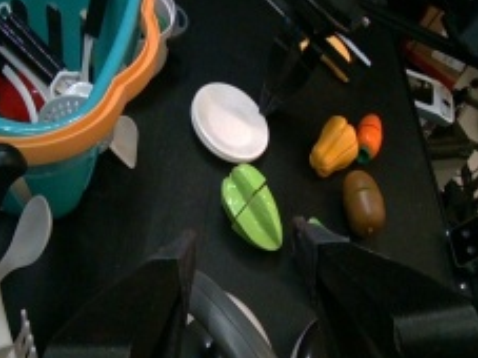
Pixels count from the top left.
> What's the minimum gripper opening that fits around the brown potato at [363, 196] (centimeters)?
Probably around 4.4 cm.
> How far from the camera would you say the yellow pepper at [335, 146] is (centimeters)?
That's 40.4 cm.
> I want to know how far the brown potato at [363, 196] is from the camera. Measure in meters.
Its depth is about 0.378 m.
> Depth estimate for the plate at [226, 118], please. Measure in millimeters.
That's 425 mm.
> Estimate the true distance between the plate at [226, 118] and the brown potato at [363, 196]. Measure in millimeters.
Looks like 182 mm.
